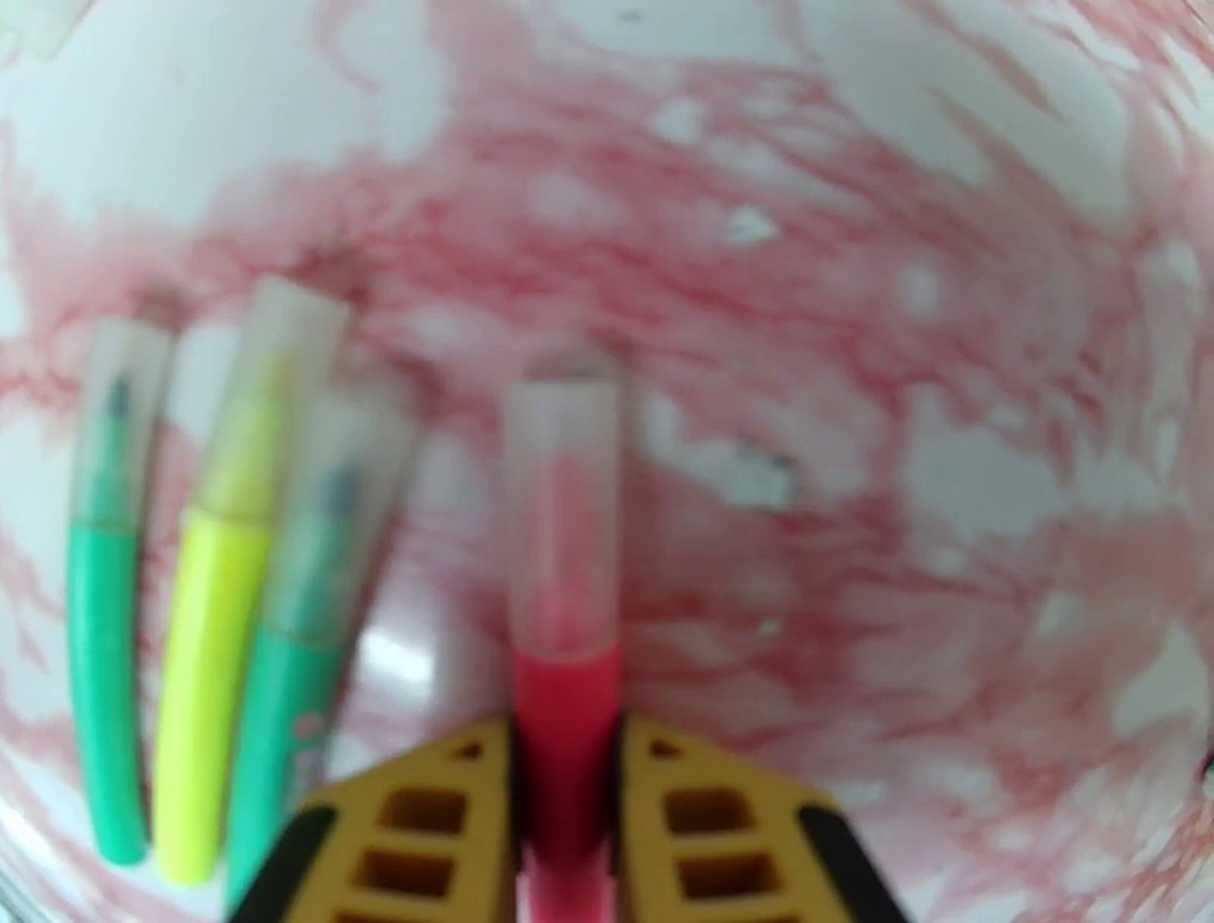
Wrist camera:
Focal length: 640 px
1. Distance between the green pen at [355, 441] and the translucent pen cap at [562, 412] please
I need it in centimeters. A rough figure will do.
Approx. 3 centimetres.
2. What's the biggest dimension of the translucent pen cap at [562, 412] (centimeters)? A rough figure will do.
Approx. 4 centimetres.
